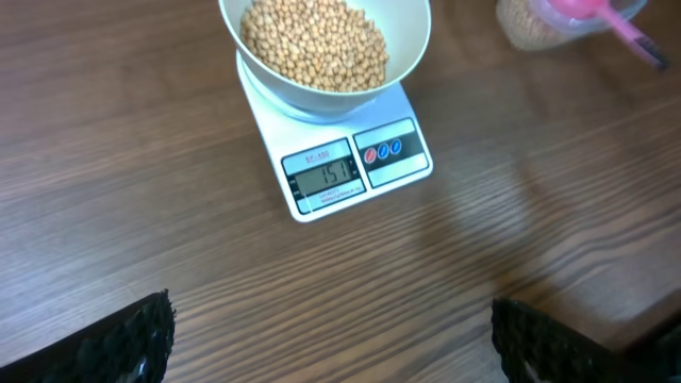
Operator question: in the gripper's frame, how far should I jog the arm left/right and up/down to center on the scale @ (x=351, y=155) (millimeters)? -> Right: 9 millimeters, down: 41 millimeters.
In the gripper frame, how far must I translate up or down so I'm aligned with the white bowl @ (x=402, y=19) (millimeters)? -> Up: 76 millimeters.
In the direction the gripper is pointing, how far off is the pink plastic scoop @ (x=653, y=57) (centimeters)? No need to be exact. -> 30 centimeters.
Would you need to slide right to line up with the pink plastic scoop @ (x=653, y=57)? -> Yes.
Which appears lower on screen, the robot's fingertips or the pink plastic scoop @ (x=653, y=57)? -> The robot's fingertips.
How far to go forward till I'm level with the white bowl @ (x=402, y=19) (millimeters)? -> 280 millimeters.
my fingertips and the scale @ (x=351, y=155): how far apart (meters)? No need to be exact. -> 0.24 meters.
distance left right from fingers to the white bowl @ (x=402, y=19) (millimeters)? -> Right: 55 millimeters.
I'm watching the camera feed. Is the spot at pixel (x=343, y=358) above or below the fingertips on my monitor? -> Below.
